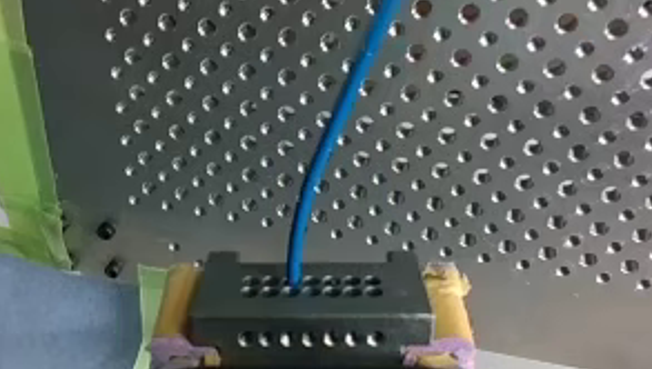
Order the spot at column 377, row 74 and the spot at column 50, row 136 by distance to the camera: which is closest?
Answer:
spot at column 377, row 74
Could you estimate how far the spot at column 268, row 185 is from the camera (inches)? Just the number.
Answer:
14.2
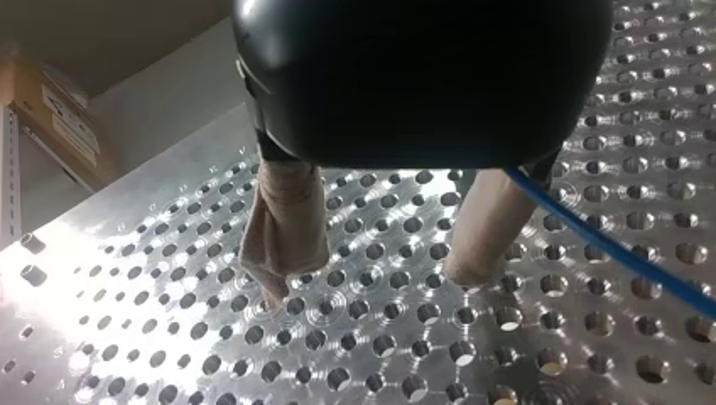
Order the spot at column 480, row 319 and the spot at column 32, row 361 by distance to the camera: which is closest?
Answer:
spot at column 480, row 319
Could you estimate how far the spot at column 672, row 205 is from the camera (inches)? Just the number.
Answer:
7.3
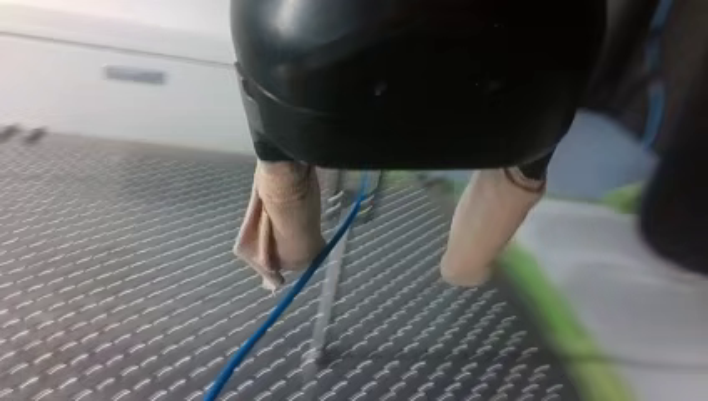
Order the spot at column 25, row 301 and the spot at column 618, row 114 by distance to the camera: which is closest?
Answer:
spot at column 25, row 301
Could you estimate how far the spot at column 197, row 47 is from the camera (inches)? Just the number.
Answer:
42.8
